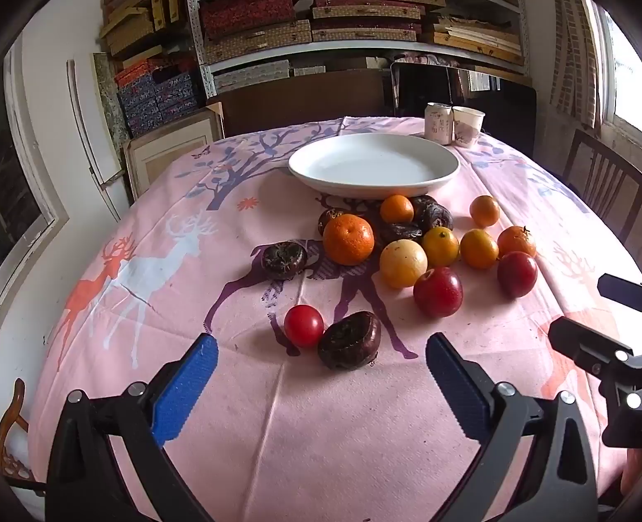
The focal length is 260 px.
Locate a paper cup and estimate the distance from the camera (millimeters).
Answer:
(467, 125), 412 millimeters

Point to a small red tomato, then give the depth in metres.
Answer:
(304,326), 0.169 metres

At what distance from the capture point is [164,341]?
192mm

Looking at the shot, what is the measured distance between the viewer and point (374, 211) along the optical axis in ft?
0.976

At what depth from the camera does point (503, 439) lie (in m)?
0.040

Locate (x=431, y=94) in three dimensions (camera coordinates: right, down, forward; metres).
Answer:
(1.171, -1.771, 2.090)

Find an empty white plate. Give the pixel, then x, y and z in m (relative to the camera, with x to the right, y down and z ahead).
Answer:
(374,164), at (0.088, -0.157, 0.389)

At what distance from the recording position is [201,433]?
0.131m

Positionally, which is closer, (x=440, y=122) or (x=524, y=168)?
(x=524, y=168)

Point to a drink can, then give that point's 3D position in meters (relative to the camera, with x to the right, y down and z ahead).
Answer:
[439, 123], at (0.248, -0.289, 0.436)

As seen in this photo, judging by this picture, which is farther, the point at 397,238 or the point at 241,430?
the point at 397,238

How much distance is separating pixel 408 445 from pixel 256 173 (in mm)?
442

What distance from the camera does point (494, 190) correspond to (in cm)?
31.5

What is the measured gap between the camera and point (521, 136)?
102.9cm

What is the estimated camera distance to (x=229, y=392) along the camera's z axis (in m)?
0.156

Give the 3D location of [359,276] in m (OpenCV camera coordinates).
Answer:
(0.035, 0.014, 0.227)

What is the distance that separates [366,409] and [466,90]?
2.995 metres

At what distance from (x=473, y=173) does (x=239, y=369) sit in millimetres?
436

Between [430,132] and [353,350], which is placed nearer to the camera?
[353,350]

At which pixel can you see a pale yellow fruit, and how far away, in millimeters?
(402, 263), 193 millimeters

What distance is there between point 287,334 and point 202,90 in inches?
55.87

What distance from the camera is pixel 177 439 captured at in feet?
0.412
